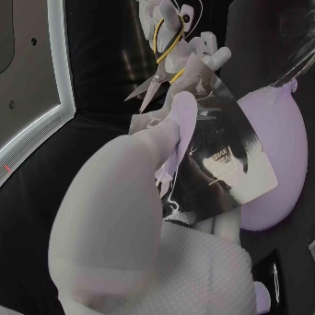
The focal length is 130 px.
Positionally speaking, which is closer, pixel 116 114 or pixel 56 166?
pixel 56 166

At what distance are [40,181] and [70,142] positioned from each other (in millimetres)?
461

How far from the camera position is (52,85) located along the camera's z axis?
1057 mm

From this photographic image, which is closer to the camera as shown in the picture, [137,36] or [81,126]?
[137,36]

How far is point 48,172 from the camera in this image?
32.77 inches

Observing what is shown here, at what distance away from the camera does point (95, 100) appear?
1.411 meters

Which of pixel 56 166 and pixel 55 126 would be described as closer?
pixel 56 166

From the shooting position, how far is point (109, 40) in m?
1.005

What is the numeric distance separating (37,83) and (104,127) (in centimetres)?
90.1

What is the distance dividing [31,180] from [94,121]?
90.0 centimetres

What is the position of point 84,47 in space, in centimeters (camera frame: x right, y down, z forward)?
(-81.3, -103.8, 107.2)

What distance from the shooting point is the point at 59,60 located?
103.5 cm

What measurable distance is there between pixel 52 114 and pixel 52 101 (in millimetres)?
130

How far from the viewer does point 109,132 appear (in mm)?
1259

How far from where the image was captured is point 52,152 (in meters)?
1.001

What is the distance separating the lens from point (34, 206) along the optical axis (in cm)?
60.7

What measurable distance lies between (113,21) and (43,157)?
131.5 centimetres

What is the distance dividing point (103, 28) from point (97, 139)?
0.955 metres

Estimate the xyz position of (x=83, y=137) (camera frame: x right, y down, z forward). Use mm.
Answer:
(-794, -176, 1185)

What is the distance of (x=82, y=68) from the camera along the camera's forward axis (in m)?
1.215

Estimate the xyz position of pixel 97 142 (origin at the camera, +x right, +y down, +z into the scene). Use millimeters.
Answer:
(-589, -116, 1128)
